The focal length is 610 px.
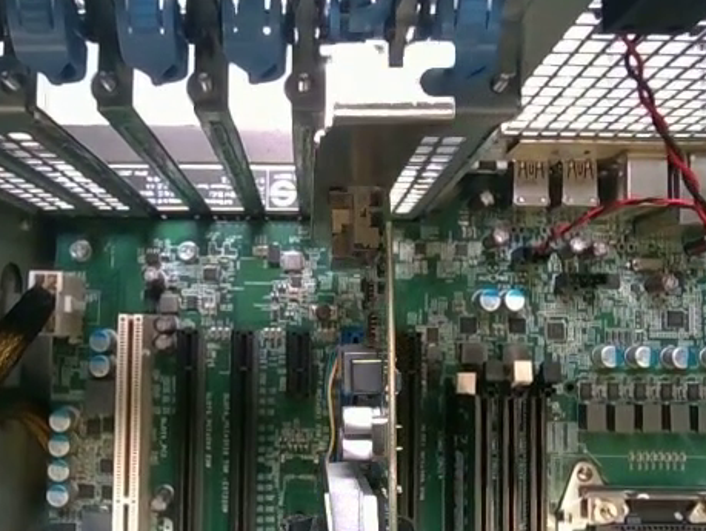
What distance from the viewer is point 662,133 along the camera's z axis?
12.9 cm

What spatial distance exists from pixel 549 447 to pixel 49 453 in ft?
0.616

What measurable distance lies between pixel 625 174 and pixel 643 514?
12.6 centimetres

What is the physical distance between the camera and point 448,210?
9.52 inches

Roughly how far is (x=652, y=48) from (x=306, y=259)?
0.132 m

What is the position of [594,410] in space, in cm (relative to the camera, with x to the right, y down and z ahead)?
(8.9, 5.4, 22.8)

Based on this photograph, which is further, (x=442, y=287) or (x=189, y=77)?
(x=442, y=287)

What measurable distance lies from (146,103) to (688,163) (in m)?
0.181

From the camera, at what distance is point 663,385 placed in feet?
0.776

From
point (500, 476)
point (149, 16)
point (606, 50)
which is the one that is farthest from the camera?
point (500, 476)

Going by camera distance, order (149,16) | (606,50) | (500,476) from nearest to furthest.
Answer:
(149,16) → (606,50) → (500,476)

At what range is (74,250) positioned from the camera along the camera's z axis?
228 mm

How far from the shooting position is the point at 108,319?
0.227 meters

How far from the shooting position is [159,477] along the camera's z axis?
21.9 cm

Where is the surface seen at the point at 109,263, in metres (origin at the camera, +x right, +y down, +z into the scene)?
(-0.095, -0.001, 0.230)

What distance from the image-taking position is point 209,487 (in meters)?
0.221

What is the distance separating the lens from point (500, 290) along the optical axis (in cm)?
23.9

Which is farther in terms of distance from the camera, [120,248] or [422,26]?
[120,248]

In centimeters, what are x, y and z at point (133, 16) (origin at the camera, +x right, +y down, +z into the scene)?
(-4.1, -4.6, 11.3)

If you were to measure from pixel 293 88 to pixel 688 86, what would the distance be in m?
0.110

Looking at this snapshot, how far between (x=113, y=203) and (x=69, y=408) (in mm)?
80

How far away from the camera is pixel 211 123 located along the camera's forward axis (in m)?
0.137

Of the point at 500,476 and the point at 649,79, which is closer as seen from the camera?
the point at 649,79
